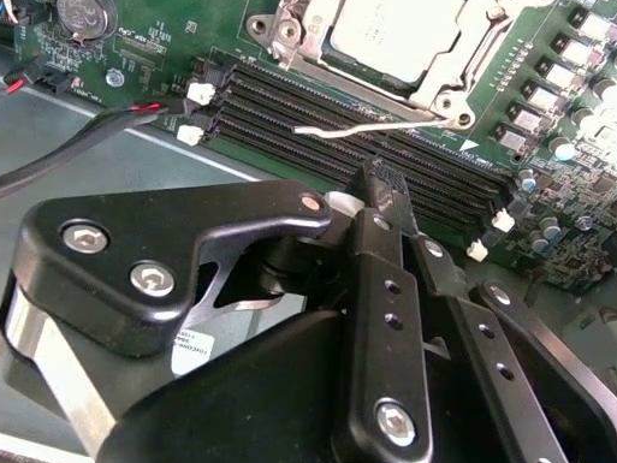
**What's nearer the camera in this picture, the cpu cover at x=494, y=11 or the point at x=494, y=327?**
point at x=494, y=327

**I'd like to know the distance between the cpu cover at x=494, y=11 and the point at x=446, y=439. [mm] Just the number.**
159

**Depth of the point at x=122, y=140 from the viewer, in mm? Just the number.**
213

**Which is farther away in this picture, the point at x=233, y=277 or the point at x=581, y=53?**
point at x=581, y=53

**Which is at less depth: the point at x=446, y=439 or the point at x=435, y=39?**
point at x=446, y=439

